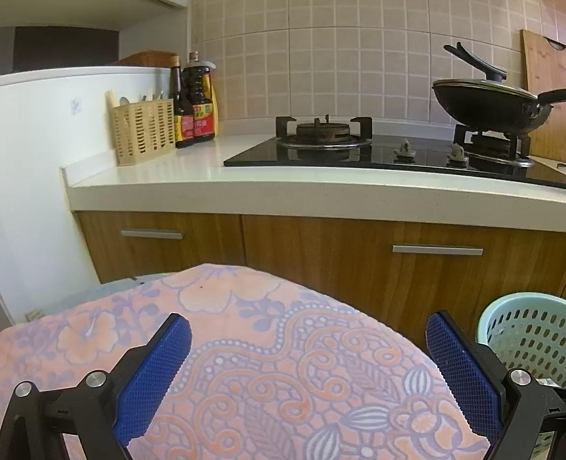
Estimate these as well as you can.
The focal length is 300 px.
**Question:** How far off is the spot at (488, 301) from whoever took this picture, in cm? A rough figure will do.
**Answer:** About 41 cm.

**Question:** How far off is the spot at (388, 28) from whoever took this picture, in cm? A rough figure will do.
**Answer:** About 72 cm.

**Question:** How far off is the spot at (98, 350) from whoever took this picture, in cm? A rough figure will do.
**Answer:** About 26 cm.

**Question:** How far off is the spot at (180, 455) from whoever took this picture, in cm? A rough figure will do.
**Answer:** About 16 cm.

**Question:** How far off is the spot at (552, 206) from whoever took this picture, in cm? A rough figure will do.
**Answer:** About 30 cm.

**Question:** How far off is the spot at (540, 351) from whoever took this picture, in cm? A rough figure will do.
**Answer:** About 35 cm.

